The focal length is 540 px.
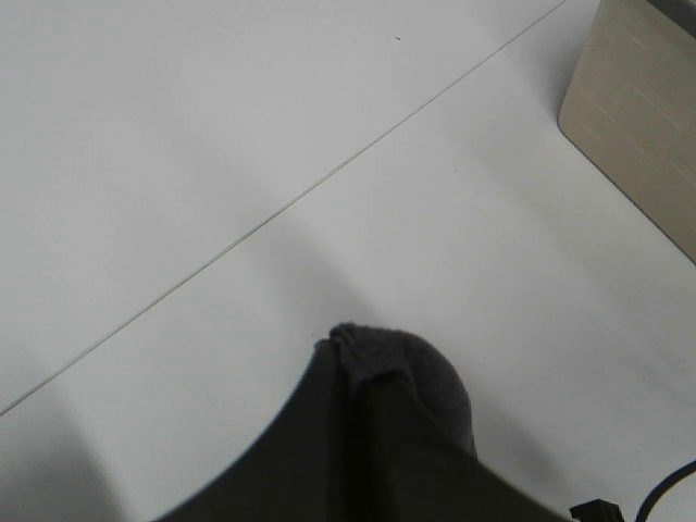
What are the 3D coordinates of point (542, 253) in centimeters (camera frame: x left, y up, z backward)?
(-19.2, -1.6, -52.8)

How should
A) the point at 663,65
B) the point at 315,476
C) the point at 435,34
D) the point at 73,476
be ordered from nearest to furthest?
the point at 315,476
the point at 663,65
the point at 73,476
the point at 435,34

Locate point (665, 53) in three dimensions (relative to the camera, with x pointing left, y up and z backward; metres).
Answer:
(-0.240, 0.138, -0.407)

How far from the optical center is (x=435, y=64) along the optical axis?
0.64 meters

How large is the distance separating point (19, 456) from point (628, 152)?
609 mm

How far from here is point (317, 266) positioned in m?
0.53

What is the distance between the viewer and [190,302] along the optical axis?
1.718 feet

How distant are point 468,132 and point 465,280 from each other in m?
0.18

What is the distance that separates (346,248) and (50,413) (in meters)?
0.31

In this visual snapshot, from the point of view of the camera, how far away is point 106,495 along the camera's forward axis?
450 mm

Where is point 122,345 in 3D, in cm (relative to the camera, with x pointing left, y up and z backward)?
(21.0, -10.1, -50.8)

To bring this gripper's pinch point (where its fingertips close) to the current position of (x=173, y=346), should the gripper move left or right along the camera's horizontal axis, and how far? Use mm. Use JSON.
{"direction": "left", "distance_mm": 162}

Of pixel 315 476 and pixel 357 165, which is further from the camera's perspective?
pixel 357 165

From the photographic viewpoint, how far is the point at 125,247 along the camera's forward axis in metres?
0.55

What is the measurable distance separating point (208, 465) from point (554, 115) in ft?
1.64

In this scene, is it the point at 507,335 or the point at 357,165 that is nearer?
the point at 507,335

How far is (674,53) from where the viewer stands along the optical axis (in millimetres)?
399

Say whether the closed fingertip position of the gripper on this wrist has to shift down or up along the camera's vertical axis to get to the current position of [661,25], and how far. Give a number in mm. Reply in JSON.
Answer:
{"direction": "up", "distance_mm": 186}

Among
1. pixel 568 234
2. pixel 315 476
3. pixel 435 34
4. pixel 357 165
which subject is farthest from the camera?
pixel 435 34

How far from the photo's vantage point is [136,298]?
1.731 ft

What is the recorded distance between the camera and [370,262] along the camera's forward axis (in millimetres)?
533

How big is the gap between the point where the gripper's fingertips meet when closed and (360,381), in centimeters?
2.4

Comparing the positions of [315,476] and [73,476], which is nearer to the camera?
[315,476]

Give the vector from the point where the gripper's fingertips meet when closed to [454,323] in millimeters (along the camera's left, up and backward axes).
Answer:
(-101, -49, -380)

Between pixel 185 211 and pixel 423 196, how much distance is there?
25.2 centimetres

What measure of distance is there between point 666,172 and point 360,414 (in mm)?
478

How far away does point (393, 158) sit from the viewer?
1.927ft
